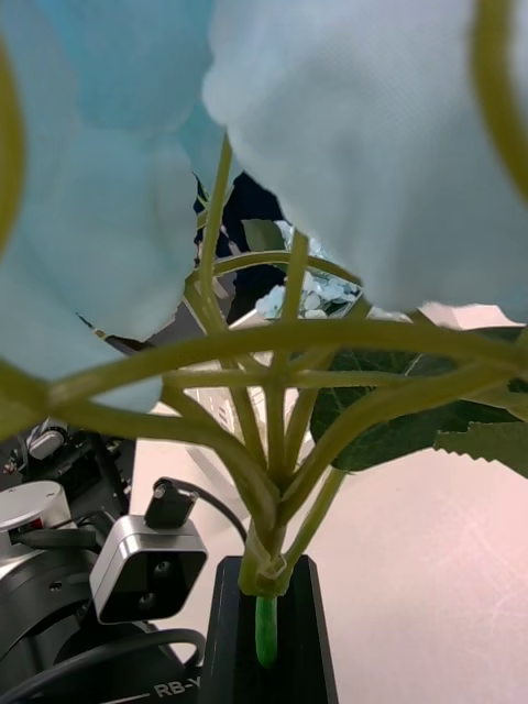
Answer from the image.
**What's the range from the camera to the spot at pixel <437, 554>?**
about 397 millimetres

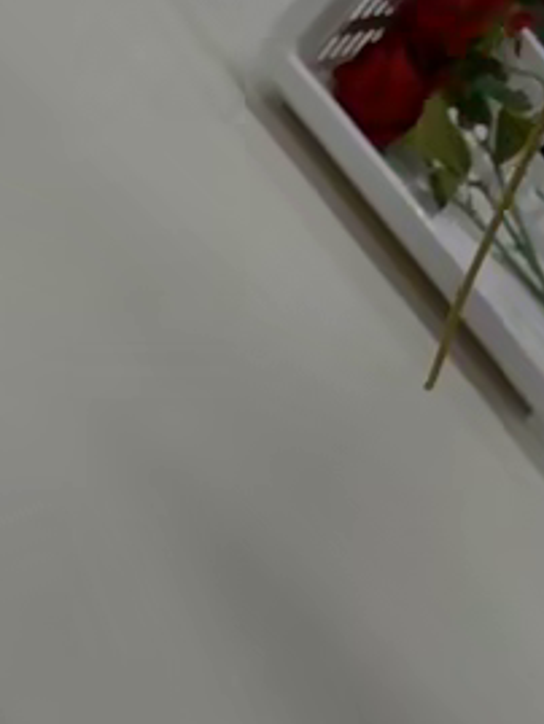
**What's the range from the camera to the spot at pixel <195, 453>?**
about 496 millimetres

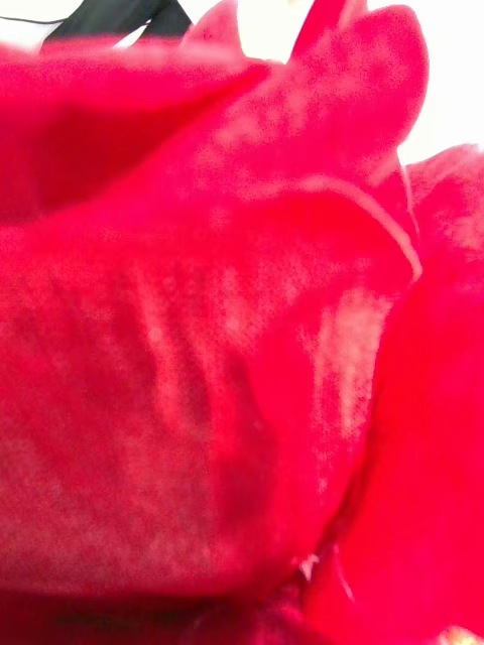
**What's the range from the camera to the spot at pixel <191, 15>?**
about 1362 millimetres

